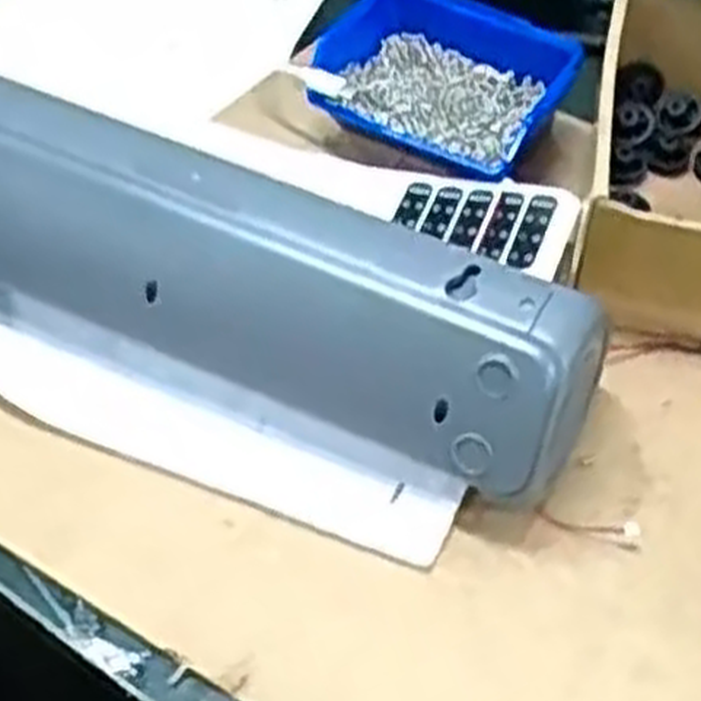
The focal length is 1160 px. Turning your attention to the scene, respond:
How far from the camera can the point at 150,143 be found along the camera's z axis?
433 millimetres

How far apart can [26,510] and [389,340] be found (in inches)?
5.69

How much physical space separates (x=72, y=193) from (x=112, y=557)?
132 millimetres

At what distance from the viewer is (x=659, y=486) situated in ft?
1.41

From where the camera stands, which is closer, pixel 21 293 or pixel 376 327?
pixel 376 327

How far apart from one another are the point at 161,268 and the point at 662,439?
0.656 feet

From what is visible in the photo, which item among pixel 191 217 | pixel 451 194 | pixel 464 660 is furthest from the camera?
pixel 451 194

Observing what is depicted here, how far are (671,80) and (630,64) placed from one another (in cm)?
2.4

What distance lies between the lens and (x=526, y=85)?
54.0 centimetres

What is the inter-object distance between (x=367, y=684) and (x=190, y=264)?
16.0 cm

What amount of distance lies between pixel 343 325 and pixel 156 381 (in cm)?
9.3

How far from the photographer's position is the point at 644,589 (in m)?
0.40

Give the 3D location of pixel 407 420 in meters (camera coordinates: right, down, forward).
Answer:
(0.020, 0.024, 0.401)

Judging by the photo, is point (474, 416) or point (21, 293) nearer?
point (474, 416)

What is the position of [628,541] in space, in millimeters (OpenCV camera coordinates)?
(100, 69, 407)

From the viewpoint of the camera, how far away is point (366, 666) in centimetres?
38.1

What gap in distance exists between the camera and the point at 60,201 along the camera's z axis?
0.44 m

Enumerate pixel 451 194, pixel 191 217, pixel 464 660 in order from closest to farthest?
pixel 464 660 < pixel 191 217 < pixel 451 194

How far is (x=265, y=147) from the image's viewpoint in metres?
0.55

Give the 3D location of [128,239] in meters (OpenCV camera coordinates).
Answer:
(-0.080, -0.040, 0.436)

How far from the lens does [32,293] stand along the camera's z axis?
459 mm

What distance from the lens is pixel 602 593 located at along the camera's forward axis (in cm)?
39.7
